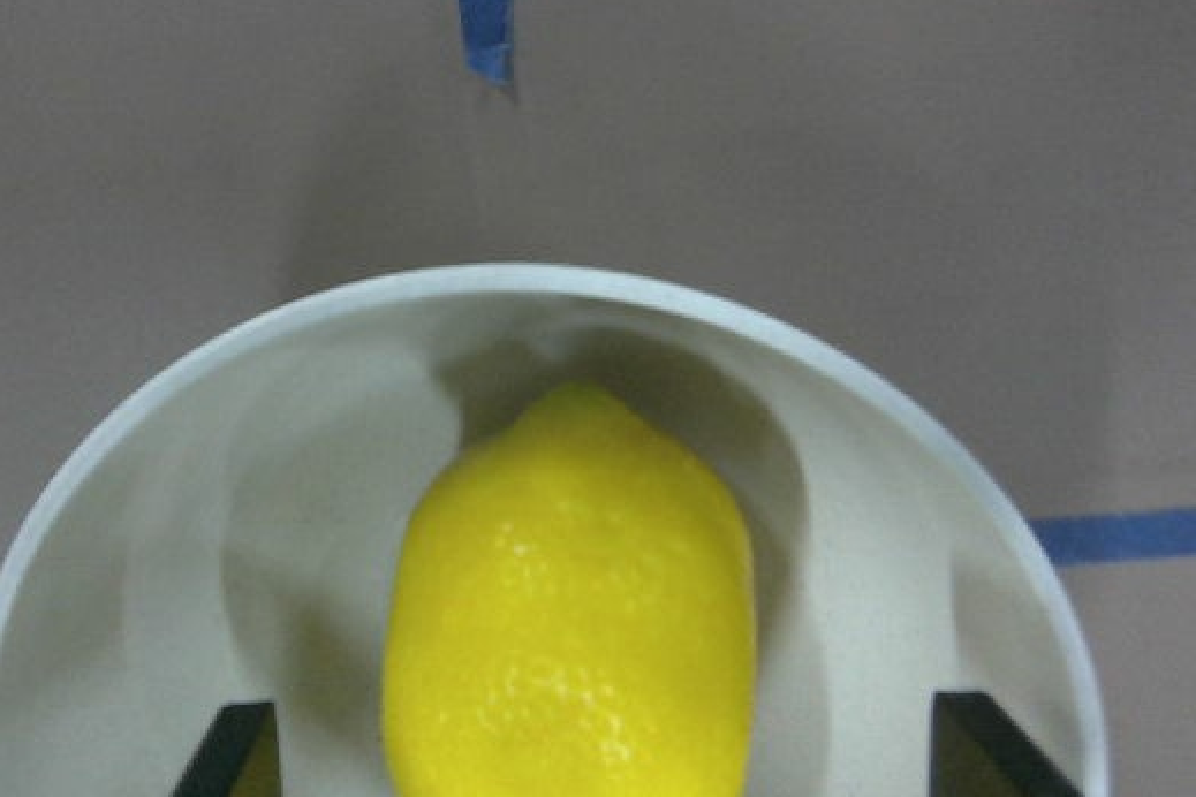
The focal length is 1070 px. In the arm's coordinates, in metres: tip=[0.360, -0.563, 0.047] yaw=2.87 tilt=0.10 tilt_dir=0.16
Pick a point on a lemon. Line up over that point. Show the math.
Lemon: at (570, 650)
Going straight down, the gripper lands at: (597, 721)
Error right in the image: about -0.004 m
Error up in the image: about 0.013 m
Image right, in the arm's axes = (cos(yaw), sin(yaw)) = (cos(2.87), sin(2.87)) = (-0.963, 0.268)
Image up, in the arm's axes = (-sin(yaw), cos(yaw)) = (-0.268, -0.963)
Move = error right * image right + error up * image up = -0.004 * (-0.963, 0.268) + 0.013 * (-0.268, -0.963) = (0.000, -0.014) m
Target = tip + move = (0.360, -0.563) + (0.000, -0.014) = (0.360, -0.577) m
Length of the move = sqrt(0.000^2 + (-0.014)^2) = 0.014 m
Lined up before moving (within 0.02 m)? 0.014 < 0.02, so yes
